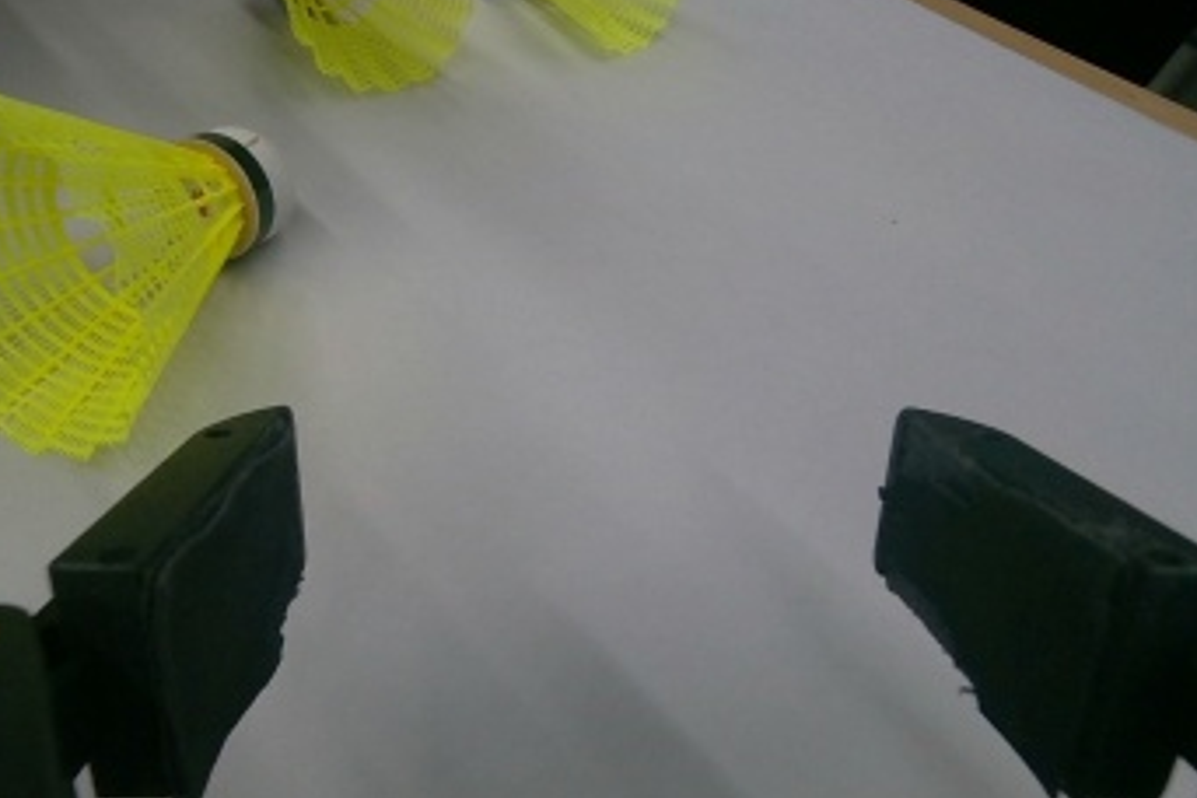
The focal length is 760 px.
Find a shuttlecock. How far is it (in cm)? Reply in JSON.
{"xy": [36, 232], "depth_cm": 15.1}
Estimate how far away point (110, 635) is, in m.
0.060
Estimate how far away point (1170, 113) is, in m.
0.366
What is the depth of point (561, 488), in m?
0.151
